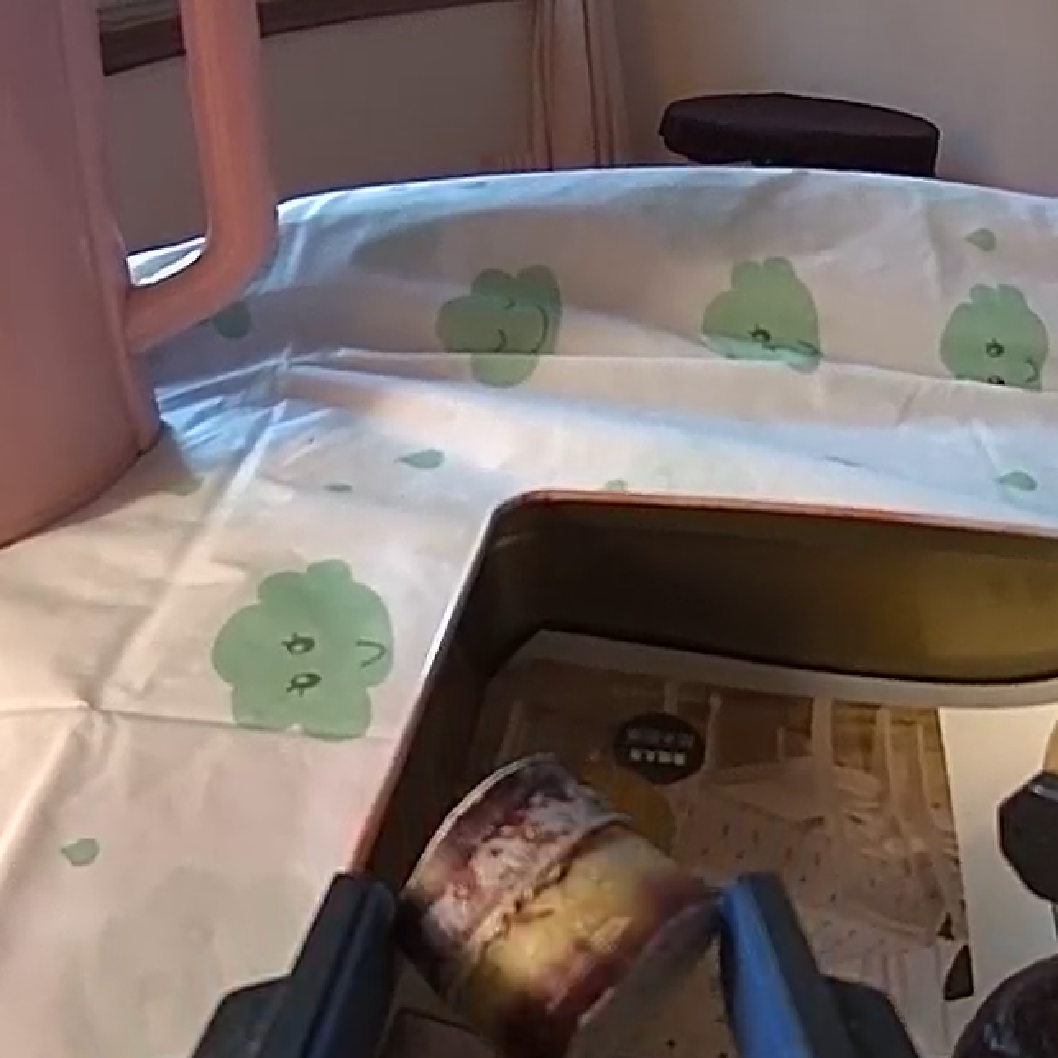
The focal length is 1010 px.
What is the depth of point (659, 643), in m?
0.224
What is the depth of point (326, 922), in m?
0.104
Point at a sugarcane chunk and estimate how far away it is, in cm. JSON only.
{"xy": [542, 938], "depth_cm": 10.6}
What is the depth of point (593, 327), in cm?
34.7
